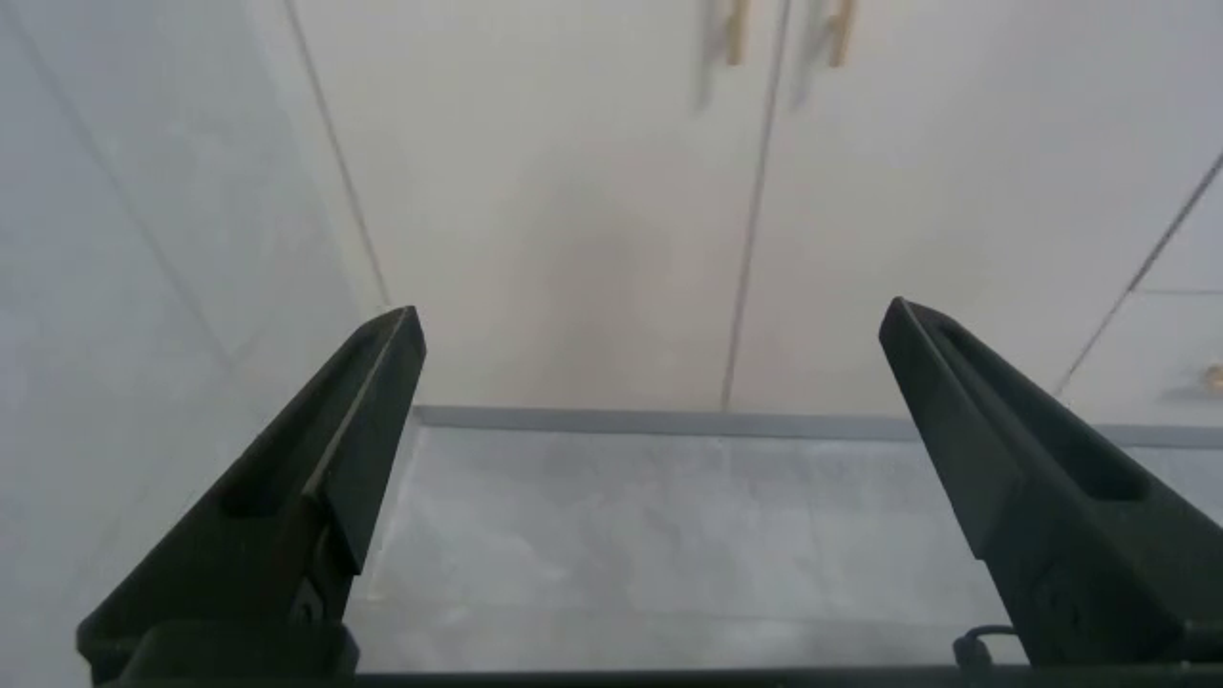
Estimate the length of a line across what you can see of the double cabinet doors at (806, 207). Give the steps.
Physical size ≈ 74.6 cm
Opposite edges: (360, 207), (1178, 207)
Size in pixels = 1178 − 360 = 818 px
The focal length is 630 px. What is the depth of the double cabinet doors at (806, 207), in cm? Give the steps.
Depth = focal length × physical size ÷ size in pixels = 630 × 74.6 ÷ 818 = 57.5 cm
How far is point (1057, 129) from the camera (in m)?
0.508
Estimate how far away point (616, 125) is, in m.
0.522
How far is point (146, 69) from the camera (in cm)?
40.0
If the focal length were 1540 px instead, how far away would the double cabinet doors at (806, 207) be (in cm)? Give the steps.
Depth = focal length × physical size ÷ size in pixels = 1540 × 74.6 ÷ 818 = 140.4 cm
